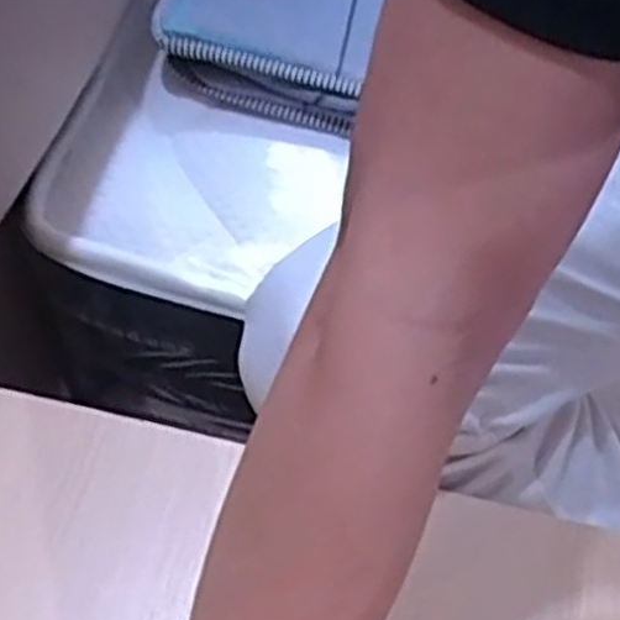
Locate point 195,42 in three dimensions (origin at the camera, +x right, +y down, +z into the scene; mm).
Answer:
(-71, -168, 589)

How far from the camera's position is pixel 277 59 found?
58.6 centimetres

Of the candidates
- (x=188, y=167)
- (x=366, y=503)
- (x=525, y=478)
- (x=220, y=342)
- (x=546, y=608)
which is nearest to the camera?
(x=366, y=503)

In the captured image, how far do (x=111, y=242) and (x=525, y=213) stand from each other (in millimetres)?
378

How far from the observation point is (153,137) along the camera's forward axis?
2.022 ft

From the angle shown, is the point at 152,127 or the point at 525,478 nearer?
the point at 525,478

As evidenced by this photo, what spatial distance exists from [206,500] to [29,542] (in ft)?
0.301

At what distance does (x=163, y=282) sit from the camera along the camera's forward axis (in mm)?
560

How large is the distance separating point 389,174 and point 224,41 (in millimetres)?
365

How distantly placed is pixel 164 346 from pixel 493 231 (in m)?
0.380

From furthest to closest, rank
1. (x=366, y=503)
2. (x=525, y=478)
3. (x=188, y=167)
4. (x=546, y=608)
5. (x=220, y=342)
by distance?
(x=188, y=167)
(x=220, y=342)
(x=525, y=478)
(x=546, y=608)
(x=366, y=503)

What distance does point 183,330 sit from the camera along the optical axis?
569 mm

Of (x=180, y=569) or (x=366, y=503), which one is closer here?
(x=366, y=503)

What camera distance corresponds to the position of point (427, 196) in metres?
0.246

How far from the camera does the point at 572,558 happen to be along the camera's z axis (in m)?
0.450

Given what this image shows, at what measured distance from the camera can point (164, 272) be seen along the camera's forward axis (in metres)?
0.564

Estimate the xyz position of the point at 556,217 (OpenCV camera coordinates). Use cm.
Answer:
(6.7, -2.5, 24.6)

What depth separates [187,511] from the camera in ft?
1.558

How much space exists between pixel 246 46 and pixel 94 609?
1.142 ft

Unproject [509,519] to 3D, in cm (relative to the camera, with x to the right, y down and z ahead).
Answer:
(10.2, 10.6, 45.6)

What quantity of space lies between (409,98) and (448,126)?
0.015 m

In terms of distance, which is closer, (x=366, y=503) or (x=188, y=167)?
(x=366, y=503)

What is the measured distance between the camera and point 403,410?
0.259m
